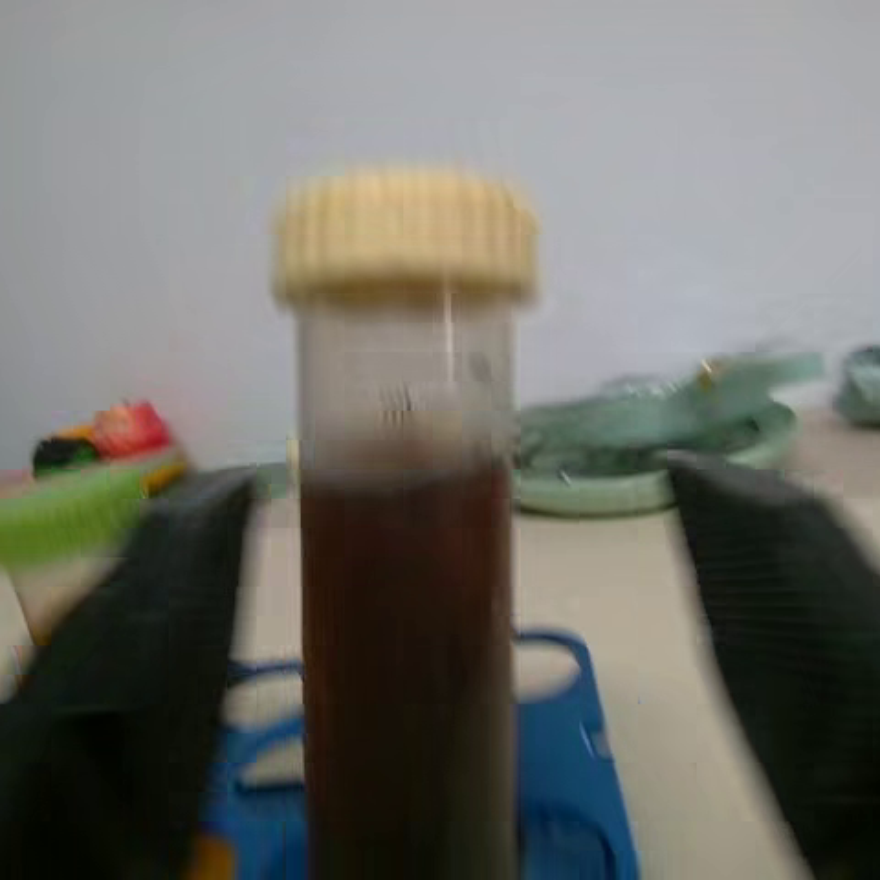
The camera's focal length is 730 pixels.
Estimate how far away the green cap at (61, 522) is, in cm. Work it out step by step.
Actual span ≈ 1.6 cm
Endpoints: (52, 478), (69, 557)
Apparent span = sqrt((69 - 52)^2 + (557 - 478)^2) = 81 px
Depth = focal length * actual span / apparent span = 730 * 1.6 / 81 = 14.4 cm
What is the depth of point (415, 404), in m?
0.08
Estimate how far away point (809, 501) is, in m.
0.07
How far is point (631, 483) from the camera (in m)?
0.39
